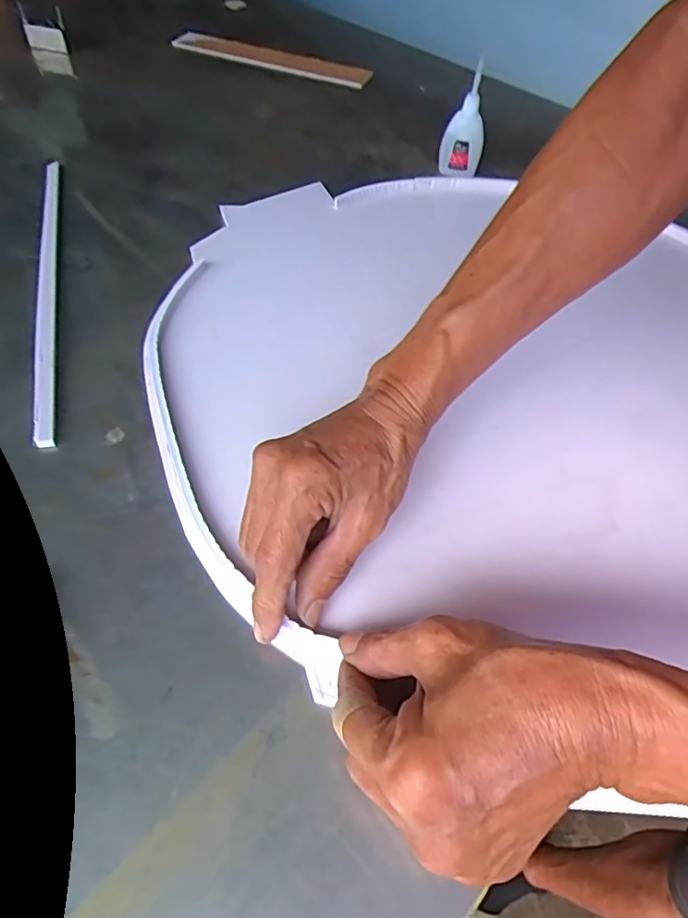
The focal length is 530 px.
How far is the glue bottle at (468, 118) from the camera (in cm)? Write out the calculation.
Edges: (482, 58), (452, 177)
Actual size ≈ 12.8 cm
Size in pixels = √((482 − 452)² + (177 − 58)²) = 123 px
Distance from the camera = focal length × actual size ÷ size in pixels = 530 × 12.8 ÷ 123 = 55.2 cm
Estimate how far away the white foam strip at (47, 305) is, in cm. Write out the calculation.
Edges: (49, 162), (42, 448)
Actual size ≈ 24.8 cm
Size in pixels = √((49 − 42)² + (448 − 162)²) = 286 px
Distance from the camera = focal length × actual size ÷ size in pixels = 530 × 24.8 ÷ 286 = 46.0 cm
